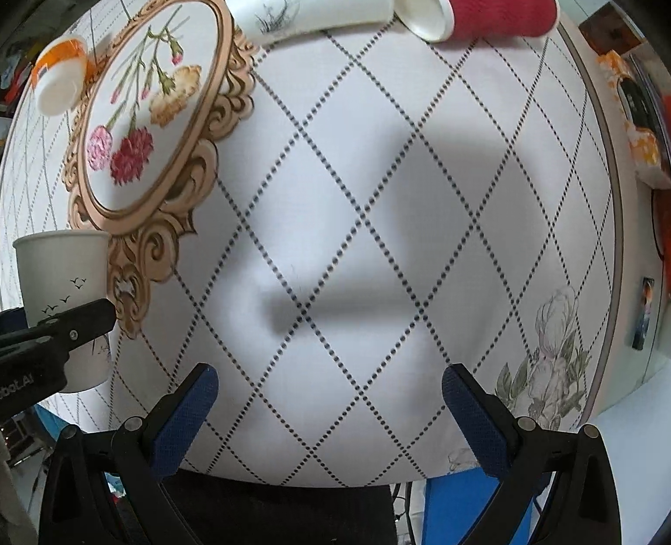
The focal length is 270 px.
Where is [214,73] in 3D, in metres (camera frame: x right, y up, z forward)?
(-0.082, 0.139, 0.134)

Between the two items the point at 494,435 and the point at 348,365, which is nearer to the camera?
the point at 494,435

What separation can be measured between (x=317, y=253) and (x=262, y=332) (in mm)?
60

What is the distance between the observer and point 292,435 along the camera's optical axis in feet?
0.569

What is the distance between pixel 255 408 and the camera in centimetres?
17.0

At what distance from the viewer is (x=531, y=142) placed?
146 mm

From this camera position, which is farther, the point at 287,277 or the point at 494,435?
the point at 287,277

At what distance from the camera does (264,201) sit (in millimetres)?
150

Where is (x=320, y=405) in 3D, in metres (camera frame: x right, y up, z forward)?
(-0.010, -0.091, 0.170)

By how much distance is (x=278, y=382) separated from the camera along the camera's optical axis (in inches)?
6.55

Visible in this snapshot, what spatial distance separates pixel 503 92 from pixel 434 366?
0.210m

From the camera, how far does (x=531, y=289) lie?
15.9 cm

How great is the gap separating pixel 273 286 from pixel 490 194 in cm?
15.0

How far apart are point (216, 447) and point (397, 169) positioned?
25.1 centimetres

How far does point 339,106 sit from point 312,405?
0.195 metres

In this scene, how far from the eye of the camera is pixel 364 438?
175mm

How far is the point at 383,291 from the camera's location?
0.521 feet

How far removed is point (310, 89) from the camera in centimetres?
14.0

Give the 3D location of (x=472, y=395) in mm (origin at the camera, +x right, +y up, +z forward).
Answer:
(48, -42, 78)

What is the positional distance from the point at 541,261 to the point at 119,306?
32.4 centimetres
